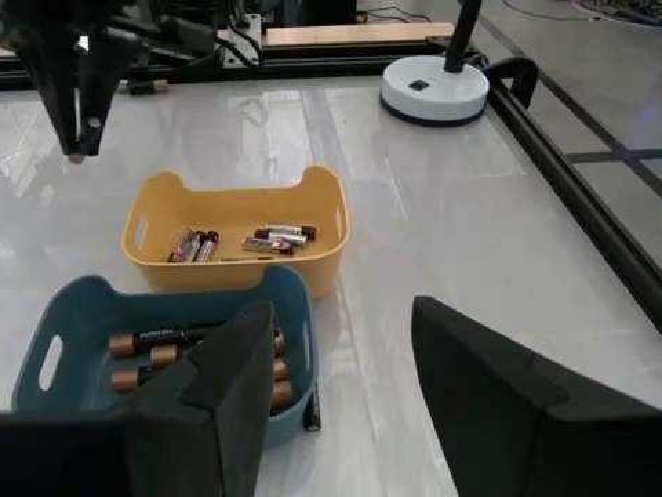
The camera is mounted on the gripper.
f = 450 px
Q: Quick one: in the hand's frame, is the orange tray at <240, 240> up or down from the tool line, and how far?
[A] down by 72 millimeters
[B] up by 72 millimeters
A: [A]
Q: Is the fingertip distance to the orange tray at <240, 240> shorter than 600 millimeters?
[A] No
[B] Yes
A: [B]
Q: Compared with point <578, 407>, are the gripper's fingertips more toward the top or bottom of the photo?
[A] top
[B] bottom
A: [A]
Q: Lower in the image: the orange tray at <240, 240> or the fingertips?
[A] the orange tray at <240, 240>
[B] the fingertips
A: [B]
